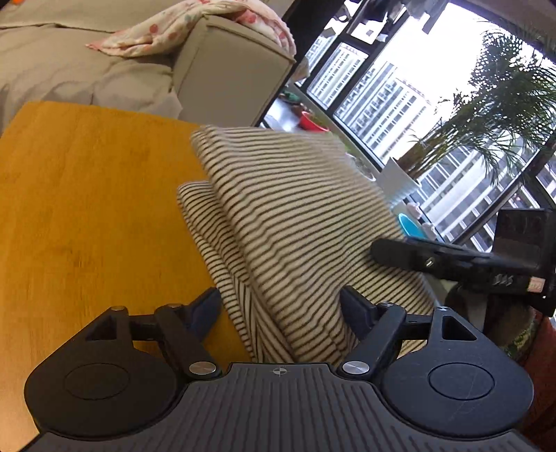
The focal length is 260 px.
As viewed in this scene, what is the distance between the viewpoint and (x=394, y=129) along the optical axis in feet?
6.87

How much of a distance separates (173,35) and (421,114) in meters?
2.10

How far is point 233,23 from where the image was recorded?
457 mm

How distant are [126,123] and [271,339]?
0.26 meters

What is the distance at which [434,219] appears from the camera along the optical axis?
5.915ft

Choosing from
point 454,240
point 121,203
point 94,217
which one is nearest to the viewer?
point 94,217

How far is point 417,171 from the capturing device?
158.2 cm

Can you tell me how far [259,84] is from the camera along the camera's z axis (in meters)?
0.54

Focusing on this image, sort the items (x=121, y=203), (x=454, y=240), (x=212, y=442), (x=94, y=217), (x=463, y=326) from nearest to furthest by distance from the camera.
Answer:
(x=212, y=442) → (x=463, y=326) → (x=94, y=217) → (x=121, y=203) → (x=454, y=240)

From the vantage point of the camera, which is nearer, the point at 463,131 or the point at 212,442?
the point at 212,442

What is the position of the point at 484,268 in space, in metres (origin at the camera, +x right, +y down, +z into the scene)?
(0.112, 0.021, 0.108)

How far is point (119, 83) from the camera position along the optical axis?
41.3 centimetres

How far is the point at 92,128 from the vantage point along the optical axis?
0.19 m

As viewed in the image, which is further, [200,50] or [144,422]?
[200,50]

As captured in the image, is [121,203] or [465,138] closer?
[121,203]

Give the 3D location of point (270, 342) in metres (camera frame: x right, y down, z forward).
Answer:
(-0.004, 0.054, 0.117)

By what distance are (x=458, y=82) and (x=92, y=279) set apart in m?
2.38

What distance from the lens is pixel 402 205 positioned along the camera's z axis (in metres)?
1.84

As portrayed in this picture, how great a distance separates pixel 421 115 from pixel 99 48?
2285mm

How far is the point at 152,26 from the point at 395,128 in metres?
2.18

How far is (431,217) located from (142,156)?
2.10 meters

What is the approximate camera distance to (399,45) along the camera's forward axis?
1.83 meters

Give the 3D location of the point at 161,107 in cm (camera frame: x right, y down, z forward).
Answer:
(-24.8, -26.0, 47.1)
